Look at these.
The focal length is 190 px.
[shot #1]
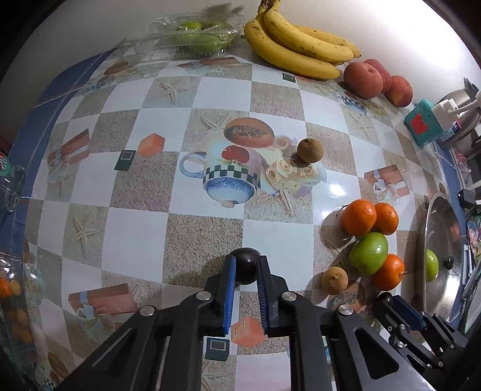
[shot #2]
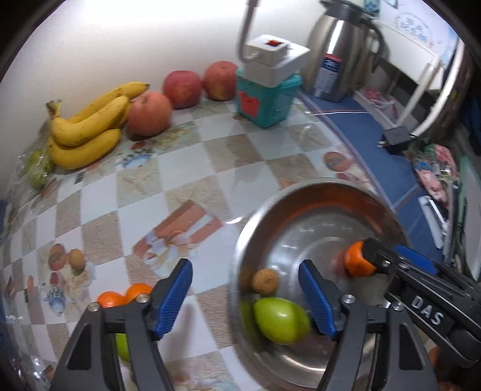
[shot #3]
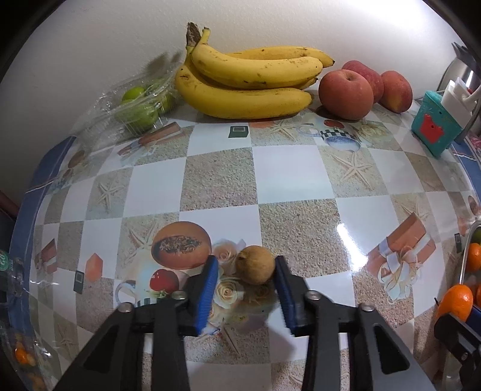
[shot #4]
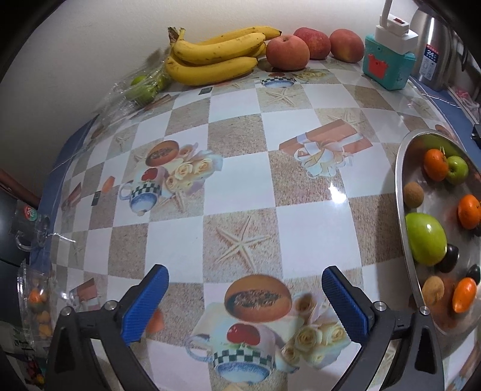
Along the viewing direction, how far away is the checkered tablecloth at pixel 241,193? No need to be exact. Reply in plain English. Along the camera's viewing axis, the checkered tablecloth at pixel 241,193 is 170 millimeters out.
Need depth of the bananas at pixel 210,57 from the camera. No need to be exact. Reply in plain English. From the look of it, the bananas at pixel 210,57 is 217 millimeters from the camera.
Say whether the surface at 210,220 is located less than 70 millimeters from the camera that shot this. no
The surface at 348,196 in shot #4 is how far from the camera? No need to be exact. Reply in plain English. The camera is separated from the surface at 348,196 in shot #4 by 147 millimeters.
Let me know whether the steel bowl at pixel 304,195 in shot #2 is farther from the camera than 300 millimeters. no
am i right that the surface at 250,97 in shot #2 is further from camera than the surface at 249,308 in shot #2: yes
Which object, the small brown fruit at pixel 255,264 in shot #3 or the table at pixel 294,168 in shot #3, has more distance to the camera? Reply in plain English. Comparing the small brown fruit at pixel 255,264 in shot #3 with the table at pixel 294,168 in shot #3, the object at greater depth is the table.
